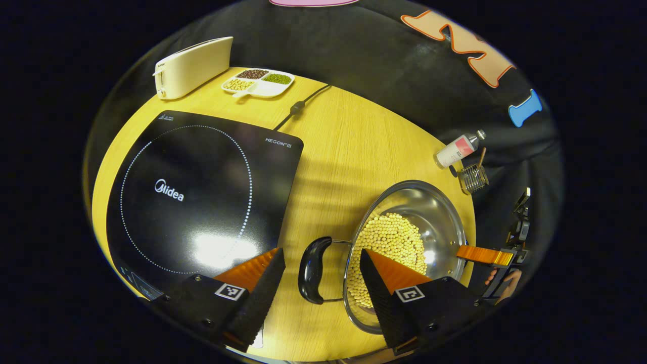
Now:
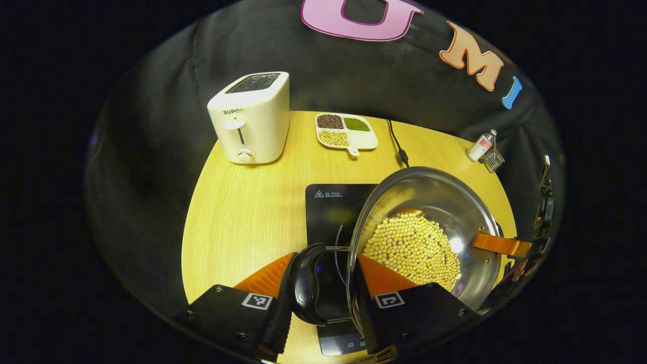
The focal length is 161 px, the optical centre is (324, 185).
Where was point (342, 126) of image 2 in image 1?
[259, 78]
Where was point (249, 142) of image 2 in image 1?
[164, 83]
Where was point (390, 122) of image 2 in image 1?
[329, 87]
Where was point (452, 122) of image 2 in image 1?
[424, 107]
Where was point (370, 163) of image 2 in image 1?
[255, 107]
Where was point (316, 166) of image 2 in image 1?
[202, 103]
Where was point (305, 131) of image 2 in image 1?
[224, 79]
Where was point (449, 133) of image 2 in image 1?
[419, 124]
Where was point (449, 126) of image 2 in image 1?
[420, 113]
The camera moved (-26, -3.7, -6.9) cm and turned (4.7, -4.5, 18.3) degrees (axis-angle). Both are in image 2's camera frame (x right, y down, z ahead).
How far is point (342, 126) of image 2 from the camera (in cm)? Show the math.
Same point in image 1: (259, 78)
Lens distortion: too large to triangulate
Estimated depth: about 38.7 cm
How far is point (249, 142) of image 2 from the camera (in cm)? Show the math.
Same point in image 1: (164, 83)
Lens distortion: too large to triangulate
Estimated depth: about 24.0 cm
